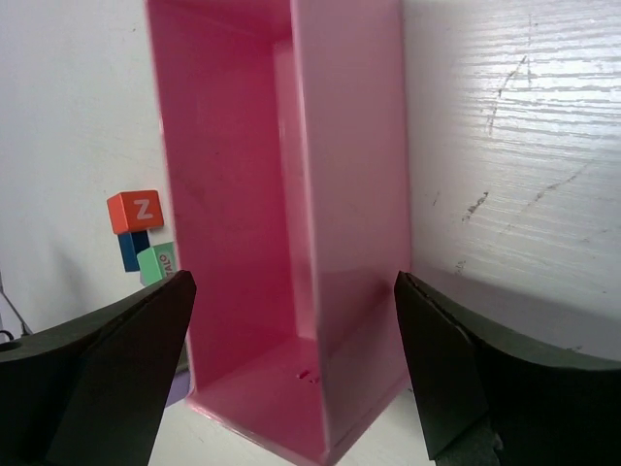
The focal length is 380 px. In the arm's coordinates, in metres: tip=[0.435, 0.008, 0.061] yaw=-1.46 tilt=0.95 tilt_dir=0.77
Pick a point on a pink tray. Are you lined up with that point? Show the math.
Pink tray: pixel (283, 99)
Where the gripper would land if it went straight down: (364, 259)
Error right in the image ≈ -0.042 m
Error up in the image ≈ 0.077 m
Image right, in the arm's axes = (cos(yaw), sin(yaw)) = (cos(-1.46), sin(-1.46)) = (0.111, -0.994)
Image up, in the arm's axes = (-sin(yaw), cos(yaw)) = (0.994, 0.111)
Move = error right × image right + error up × image up = -0.042 × (0.111, -0.994) + 0.077 × (0.994, 0.111) = (0.072, 0.050) m
New position = tip + move = (0.435, 0.008) + (0.072, 0.050) = (0.507, 0.058) m
Length of the move = √(0.072² + 0.050²) = 0.088 m
Lined up (within 0.02 m)? 0.088 ≥ 0.02, so no
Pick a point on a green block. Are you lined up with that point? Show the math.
Green block: pixel (156, 261)
Where the gripper would land if it went straight down: (364, 259)
Error right in the image ≈ -0.152 m
Error up in the image ≈ -0.022 m
Image right, in the arm's axes = (cos(yaw), sin(yaw)) = (cos(-1.46), sin(-1.46)) = (0.111, -0.994)
Image up, in the arm's axes = (-sin(yaw), cos(yaw)) = (0.994, 0.111)
Move = error right × image right + error up × image up = -0.152 × (0.111, -0.994) + (-0.022) × (0.994, 0.111) = (-0.039, 0.149) m
New position = tip + move = (0.435, 0.008) + (-0.039, 0.149) = (0.396, 0.157) m
Length of the move = √((-0.039)² + 0.149²) = 0.154 m
Lined up (within 0.02 m)? 0.154 ≥ 0.02, so no
